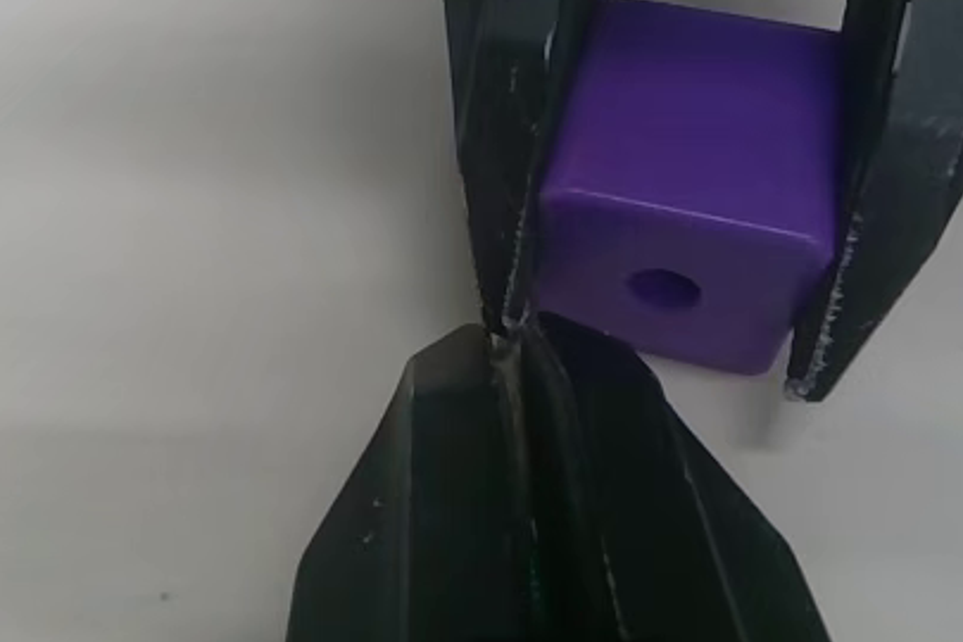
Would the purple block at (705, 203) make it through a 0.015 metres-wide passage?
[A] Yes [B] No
[B]
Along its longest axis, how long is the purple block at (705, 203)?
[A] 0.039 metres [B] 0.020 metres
[A]
